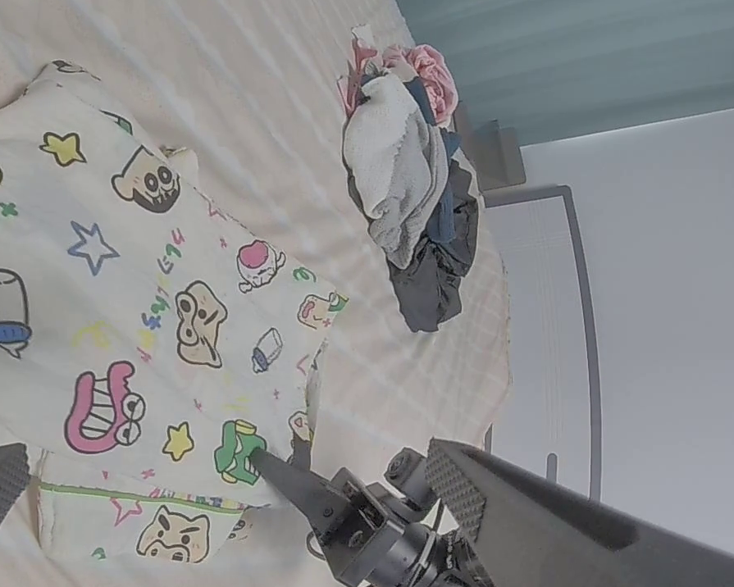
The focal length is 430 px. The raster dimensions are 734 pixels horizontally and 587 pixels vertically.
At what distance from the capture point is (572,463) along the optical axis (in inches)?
63.24

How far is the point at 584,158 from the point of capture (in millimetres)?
2071

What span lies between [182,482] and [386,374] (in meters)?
0.463

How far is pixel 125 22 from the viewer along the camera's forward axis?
0.752ft

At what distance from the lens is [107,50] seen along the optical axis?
0.215 meters

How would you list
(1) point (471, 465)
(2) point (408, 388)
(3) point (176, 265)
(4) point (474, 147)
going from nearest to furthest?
(1) point (471, 465)
(3) point (176, 265)
(2) point (408, 388)
(4) point (474, 147)

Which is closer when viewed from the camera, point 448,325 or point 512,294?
point 448,325

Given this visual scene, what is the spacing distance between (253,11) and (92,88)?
29.5 centimetres

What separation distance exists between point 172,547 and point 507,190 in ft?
7.200

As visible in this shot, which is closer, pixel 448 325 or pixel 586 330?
pixel 448 325

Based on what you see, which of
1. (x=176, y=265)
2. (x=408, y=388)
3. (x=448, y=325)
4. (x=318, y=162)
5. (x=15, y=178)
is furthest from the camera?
(x=448, y=325)

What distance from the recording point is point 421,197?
0.646 m

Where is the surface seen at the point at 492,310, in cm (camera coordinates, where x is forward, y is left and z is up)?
(156.8, -44.8, -6.3)

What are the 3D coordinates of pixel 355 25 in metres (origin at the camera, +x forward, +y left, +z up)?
(0.730, -0.005, 0.505)

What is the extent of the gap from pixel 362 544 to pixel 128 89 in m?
0.333

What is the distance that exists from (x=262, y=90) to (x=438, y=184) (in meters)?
0.356

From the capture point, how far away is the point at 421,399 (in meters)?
0.840

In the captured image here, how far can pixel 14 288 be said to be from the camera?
129 millimetres

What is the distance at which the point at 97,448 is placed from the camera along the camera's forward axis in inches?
6.23

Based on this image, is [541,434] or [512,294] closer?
[541,434]

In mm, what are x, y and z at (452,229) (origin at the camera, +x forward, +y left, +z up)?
(716, -142, 103)

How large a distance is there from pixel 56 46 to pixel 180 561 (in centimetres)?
34.2

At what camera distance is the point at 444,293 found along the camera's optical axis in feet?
2.800
